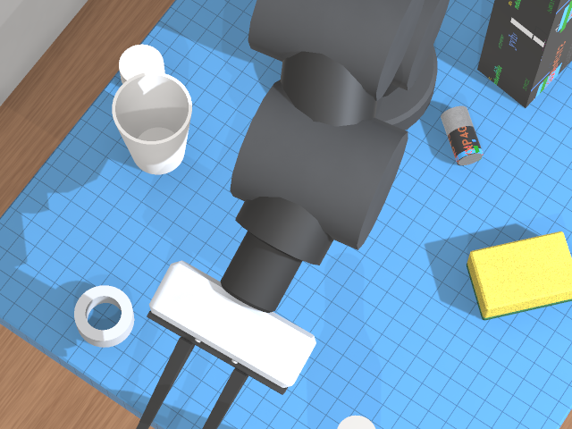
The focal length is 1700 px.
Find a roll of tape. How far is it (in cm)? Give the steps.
Pixel: (96, 299)
Edge pixels: (94, 287), (114, 345)
Apparent span = sqrt((114 - 94)^2 + (345 - 287)^2) = 61 px
Actual span ≈ 5.5 cm
Distance = focal length * actual span / apparent span = 1700 * 5.5 / 61 = 153.3 cm
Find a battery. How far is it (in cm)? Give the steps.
Pixel: (462, 136)
Edge pixels: (452, 108), (471, 163)
Apparent span = sqrt((471 - 452)^2 + (163 - 108)^2) = 58 px
Actual span ≈ 5.4 cm
Distance = focal length * actual span / apparent span = 1700 * 5.4 / 58 = 158.3 cm
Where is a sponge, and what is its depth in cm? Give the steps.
Pixel: (521, 275)
Edge pixels: (514, 241), (529, 309)
Apparent span = sqrt((529 - 514)^2 + (309 - 241)^2) = 70 px
Actual span ≈ 6.2 cm
Distance = focal length * actual span / apparent span = 1700 * 6.2 / 70 = 150.6 cm
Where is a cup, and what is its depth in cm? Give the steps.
Pixel: (154, 120)
Edge pixels: (123, 138), (191, 104)
Apparent span = sqrt((191 - 123)^2 + (138 - 104)^2) = 76 px
Actual span ≈ 6.8 cm
Distance = focal length * actual span / apparent span = 1700 * 6.8 / 76 = 152.1 cm
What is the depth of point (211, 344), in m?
1.349
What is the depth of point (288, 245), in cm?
131.1
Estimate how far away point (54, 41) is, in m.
2.321
